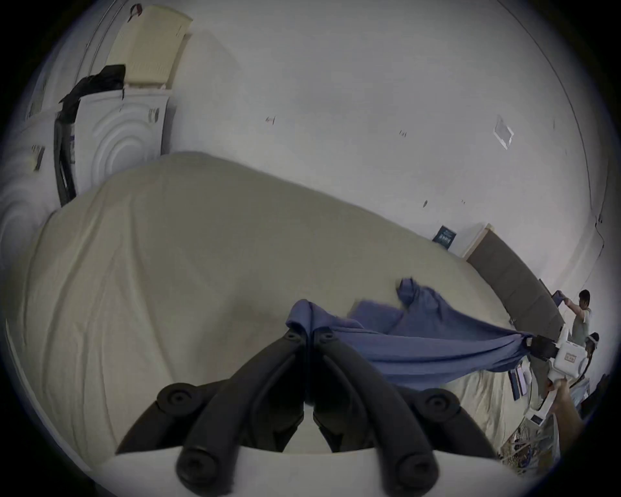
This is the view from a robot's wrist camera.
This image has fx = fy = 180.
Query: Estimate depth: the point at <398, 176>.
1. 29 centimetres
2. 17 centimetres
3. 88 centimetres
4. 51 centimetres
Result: 3
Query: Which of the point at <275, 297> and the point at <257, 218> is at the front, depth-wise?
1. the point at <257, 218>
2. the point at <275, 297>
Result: 2
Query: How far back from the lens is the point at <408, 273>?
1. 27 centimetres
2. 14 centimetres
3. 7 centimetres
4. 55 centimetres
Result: 4
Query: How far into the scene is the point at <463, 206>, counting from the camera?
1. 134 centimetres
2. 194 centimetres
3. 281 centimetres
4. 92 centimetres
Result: 4
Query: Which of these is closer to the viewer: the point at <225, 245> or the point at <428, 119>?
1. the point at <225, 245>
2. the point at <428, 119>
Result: 1
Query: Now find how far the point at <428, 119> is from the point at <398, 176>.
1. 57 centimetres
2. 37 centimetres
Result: 2
